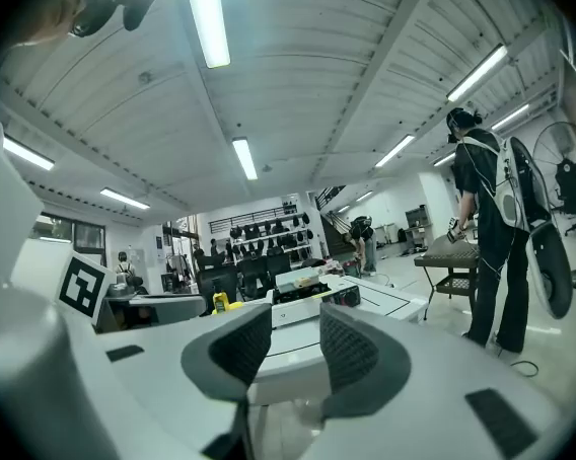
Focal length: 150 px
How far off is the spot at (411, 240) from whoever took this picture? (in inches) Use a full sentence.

The camera is separated from the spot at (411, 240) by 153.7 inches.

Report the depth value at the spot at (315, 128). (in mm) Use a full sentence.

From where the picture was taken, the spot at (315, 128) is about 2271 millimeters away.

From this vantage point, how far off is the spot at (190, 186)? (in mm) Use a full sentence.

The depth of the spot at (190, 186) is 3069 millimeters.

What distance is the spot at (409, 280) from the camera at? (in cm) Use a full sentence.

The distance from the camera to the spot at (409, 280) is 210.2 centimeters.

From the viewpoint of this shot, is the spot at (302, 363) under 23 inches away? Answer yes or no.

yes

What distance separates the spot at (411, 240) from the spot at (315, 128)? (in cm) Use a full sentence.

In the real scene, the spot at (411, 240) and the spot at (315, 128) are separated by 421.0 centimeters, point to point.

